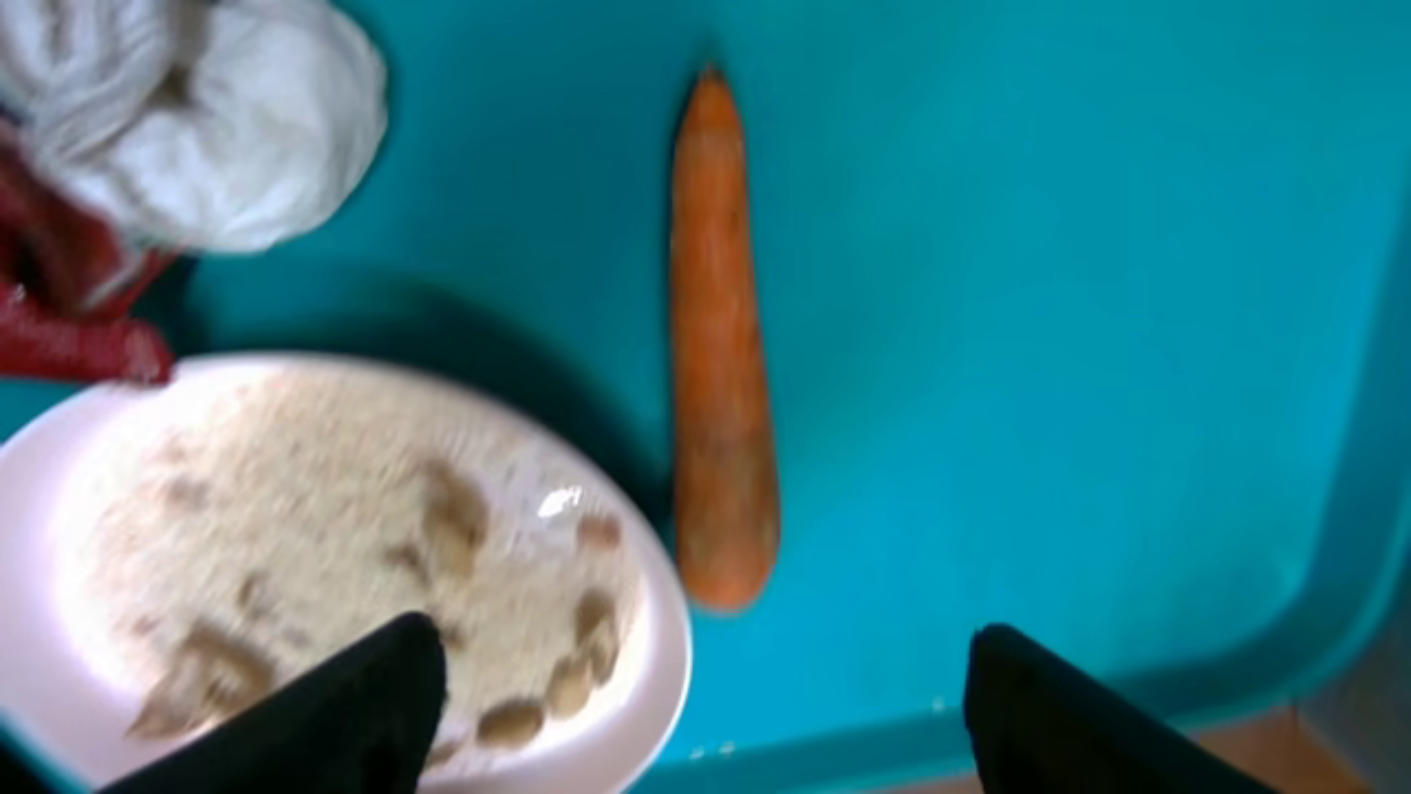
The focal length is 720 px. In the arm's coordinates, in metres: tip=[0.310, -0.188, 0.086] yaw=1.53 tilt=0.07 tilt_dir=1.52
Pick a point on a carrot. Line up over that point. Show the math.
Carrot: at (728, 477)
Going straight down, the gripper lands at: (680, 390)
Gap right in the image ~ 0.011 m
Gap up in the image ~ -0.021 m
Image right, in the arm's axes = (cos(yaw), sin(yaw)) = (cos(1.53), sin(1.53)) = (0.041, 0.999)
Image up, in the arm's axes = (-sin(yaw), cos(yaw)) = (-0.999, 0.041)
Move = gap right * image right + gap up * image up = 0.011 * (0.041, 0.999) + (-0.021) * (-0.999, 0.041) = (0.021, 0.010) m
New position = tip + move = (0.310, -0.188) + (0.021, 0.010) = (0.331, -0.178) m
Length of the move = sqrt(0.021**2 + 0.010**2) = 0.023 m
Lined up before the move (within 0.02 m)? 0.023 >= 0.02, so no
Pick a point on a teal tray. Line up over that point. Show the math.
Teal tray: at (1081, 212)
Going straight down, the gripper lands at: (680, 390)
Gap right in the image ~ 0.099 m
Gap up in the image ~ 0.038 m
Image right, in the arm's axes = (cos(yaw), sin(yaw)) = (cos(1.53), sin(1.53)) = (0.041, 0.999)
Image up, in the arm's axes = (-sin(yaw), cos(yaw)) = (-0.999, 0.041)
Move = gap right * image right + gap up * image up = 0.099 * (0.041, 0.999) + 0.038 * (-0.999, 0.041) = (-0.034, 0.100) m
New position = tip + move = (0.310, -0.188) + (-0.034, 0.100) = (0.276, -0.088) m
Length of the move = sqrt((-0.034)**2 + 0.100**2) = 0.106 m
Lined up before the move (within 0.02 m)? 0.106 >= 0.02, so no
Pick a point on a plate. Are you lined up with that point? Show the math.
Plate: at (589, 757)
Going straight down, the gripper lands at: (680, 390)
Gap right in the image ~ -0.030 m
Gap up in the image ~ -0.137 m
Image right, in the arm's axes = (cos(yaw), sin(yaw)) = (cos(1.53), sin(1.53)) = (0.041, 0.999)
Image up, in the arm's axes = (-sin(yaw), cos(yaw)) = (-0.999, 0.041)
Move = gap right * image right + gap up * image up = -0.030 * (0.041, 0.999) + (-0.137) * (-0.999, 0.041) = (0.136, -0.036) m
New position = tip + move = (0.310, -0.188) + (0.136, -0.036) = (0.446, -0.224) m
Length of the move = sqrt(0.136**2 + (-0.036)**2) = 0.141 m
Lined up (within 0.02 m)? 0.141 >= 0.02, so no
